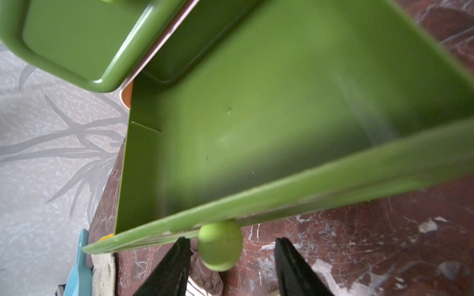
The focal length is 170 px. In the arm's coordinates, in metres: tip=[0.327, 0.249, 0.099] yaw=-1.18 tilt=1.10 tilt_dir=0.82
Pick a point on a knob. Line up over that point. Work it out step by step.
Knob: at (220, 245)
Spot straight below the gripper: (232, 244)
Offset right in the image ≈ 0.006 m, ignoring height (the point only appears left of the landing spot because of the viewpoint)
Offset up in the image ≈ 0.000 m
Image right, in the arm's axes = (cos(yaw), sin(yaw)) = (cos(-1.18), sin(-1.18)) = (0.381, -0.925)
Image up, in the arm's axes = (-sin(yaw), cos(yaw)) = (0.925, 0.381)
Move = offset right × image right + offset up × image up = 0.006 × (0.381, -0.925) + 0.000 × (0.925, 0.381) = (0.002, -0.006) m
Target = tip + move = (0.327, 0.249) + (0.002, -0.006) = (0.329, 0.243) m
Length of the move = √(0.002² + (-0.006)²) = 0.006 m
Lined up before the move (within 0.02 m)? 0.006 < 0.02, so yes
